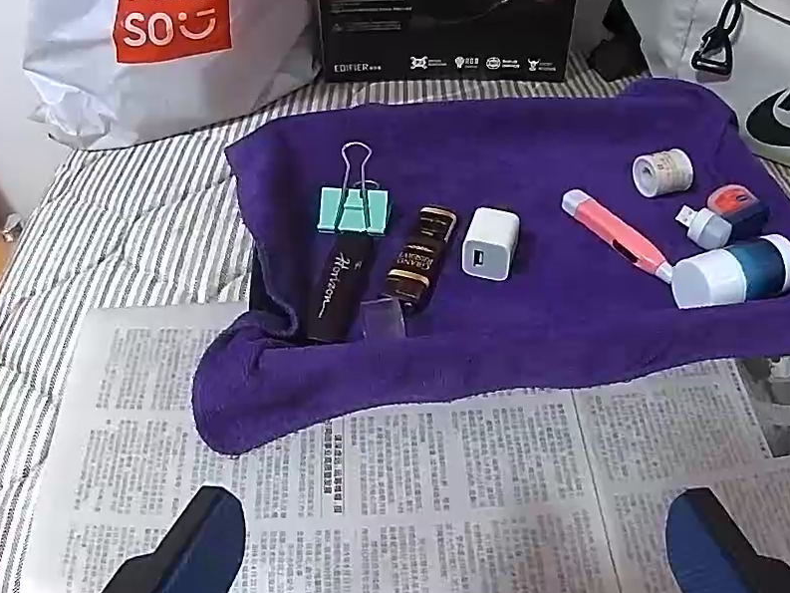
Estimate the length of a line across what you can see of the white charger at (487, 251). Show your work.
Actual span ≈ 4.0 cm
Opposite edges: (481, 279), (498, 209)
Apparent span = √((498 - 481)² + (279 - 209)²) = 72 px
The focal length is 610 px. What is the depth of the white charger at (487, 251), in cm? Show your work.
Distance = focal length · actual span / apparent span = 610 · 4.0 / 72 = 33.9 cm
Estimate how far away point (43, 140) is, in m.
0.576
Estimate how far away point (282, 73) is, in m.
0.456
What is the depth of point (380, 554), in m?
0.245
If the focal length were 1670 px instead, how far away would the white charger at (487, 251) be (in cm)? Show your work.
Distance = focal length · actual span / apparent span = 1670 · 4.0 / 72 = 92.8 cm
